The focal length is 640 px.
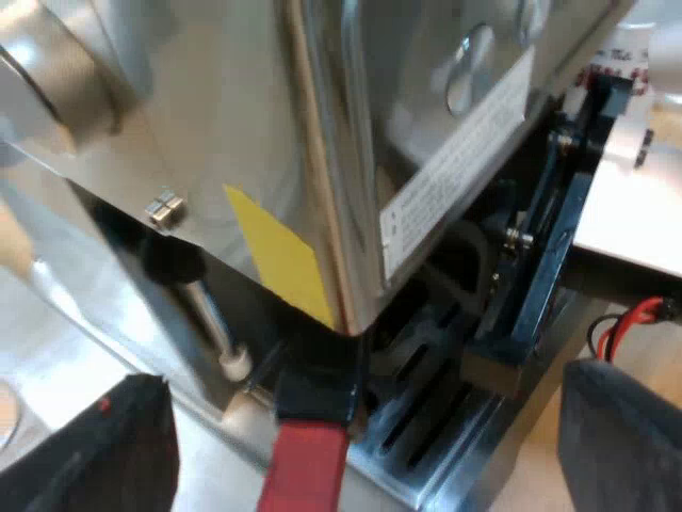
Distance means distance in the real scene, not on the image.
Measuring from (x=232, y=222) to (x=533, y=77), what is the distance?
0.09 m

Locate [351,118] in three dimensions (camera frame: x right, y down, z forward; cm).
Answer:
(0.0, -2.7, 11.6)

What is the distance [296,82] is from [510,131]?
0.308 ft

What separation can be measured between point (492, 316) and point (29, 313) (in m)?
0.31

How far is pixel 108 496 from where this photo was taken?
0.09 metres

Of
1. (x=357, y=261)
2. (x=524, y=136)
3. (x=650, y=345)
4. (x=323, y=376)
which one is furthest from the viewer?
(x=650, y=345)

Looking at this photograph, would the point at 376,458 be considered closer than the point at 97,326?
Yes

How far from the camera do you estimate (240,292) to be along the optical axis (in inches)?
12.25

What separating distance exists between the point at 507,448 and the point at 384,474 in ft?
0.22

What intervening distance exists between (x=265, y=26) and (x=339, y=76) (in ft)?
0.05

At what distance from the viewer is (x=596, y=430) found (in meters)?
0.10

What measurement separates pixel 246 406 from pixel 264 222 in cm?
21.1

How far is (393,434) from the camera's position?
12.69 inches

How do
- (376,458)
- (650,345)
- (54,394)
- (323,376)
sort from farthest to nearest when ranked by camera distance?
1. (650,345)
2. (54,394)
3. (376,458)
4. (323,376)

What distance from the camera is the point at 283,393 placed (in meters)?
0.17

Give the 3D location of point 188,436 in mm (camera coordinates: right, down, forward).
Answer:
(-84, 86, 339)

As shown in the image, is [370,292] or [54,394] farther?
[54,394]

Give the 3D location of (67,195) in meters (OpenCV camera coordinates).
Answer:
(-0.104, -0.028, 0.241)

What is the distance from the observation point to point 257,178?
0.461ft

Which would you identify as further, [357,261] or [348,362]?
[348,362]

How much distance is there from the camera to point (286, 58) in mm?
106

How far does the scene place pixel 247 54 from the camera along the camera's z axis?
0.366 ft

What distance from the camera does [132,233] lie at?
0.25 m
